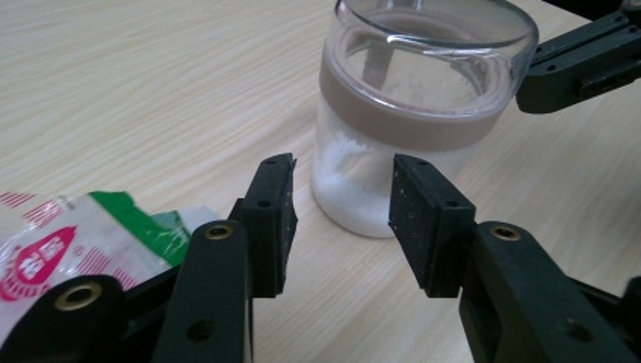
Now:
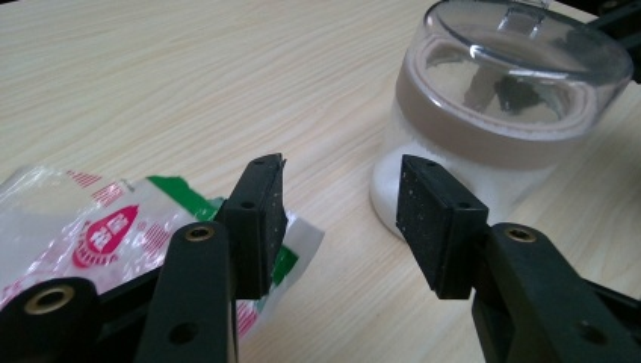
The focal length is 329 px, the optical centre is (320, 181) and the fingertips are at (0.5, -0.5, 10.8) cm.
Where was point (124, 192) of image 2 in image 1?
[63, 211]
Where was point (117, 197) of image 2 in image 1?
[53, 216]
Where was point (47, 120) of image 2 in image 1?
out of view
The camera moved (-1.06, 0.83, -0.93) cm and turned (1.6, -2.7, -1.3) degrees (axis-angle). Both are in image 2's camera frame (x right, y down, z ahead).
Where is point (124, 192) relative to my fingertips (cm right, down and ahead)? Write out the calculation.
In image 1: (63, 211)
Lens distortion: small
Without the rotation = (63, 211) rotated by (-1.6, 2.7, 1.3) degrees = (86, 214)
Shift in x = 86 - 124 = -38 px
Pixels from centre = 86 - 320 = -234 px
Depth = (focal length * move right - pixels from centre * move ahead) / shift = (329 * (-1.06) - (-234) * (-0.93)) / (-38) = (-348.74 - 217.62) / (-38) = -566.36 / (-38) = 14.9 cm
Right of the camera = (x - centre x) * depth / focal length = (124 - 320) * 14.9 / 329 = -8.9 cm
Down from the camera = (y - centre y) * depth / focal length = (192 - 181) * 14.9 / 329 = 0.5 cm
From the fingertips = (right, down, depth) - fingertips = (-8.9, 0.5, 14.9) - (0.5, -0.5, 10.8) = (-9.4, 1.0, 4.1) cm
Between the fingers? no
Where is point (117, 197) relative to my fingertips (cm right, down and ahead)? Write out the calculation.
In image 1: (53, 216)
Lens distortion: small
Without the rotation = (53, 216) rotated by (-1.6, 2.7, 1.3) degrees = (76, 218)
Shift in x = 76 - 117 = -41 px
Pixels from centre = 76 - 320 = -244 px
Depth = (focal length * move right - pixels from centre * move ahead) / shift = (329 * (-1.06) - (-244) * (-0.93)) / (-41) = (-348.74 - 226.92) / (-41) = -575.66 / (-41) = 14.0 cm
Right of the camera = (x - centre x) * depth / focal length = (117 - 320) * 14.0 / 329 = -8.6 cm
Down from the camera = (y - centre y) * depth / focal length = (197 - 181) * 14.0 / 329 = 0.7 cm
From the fingertips = (right, down, depth) - fingertips = (-8.6, 0.7, 14.0) - (0.5, -0.5, 10.8) = (-9.1, 1.2, 3.2) cm
Between the fingers? no
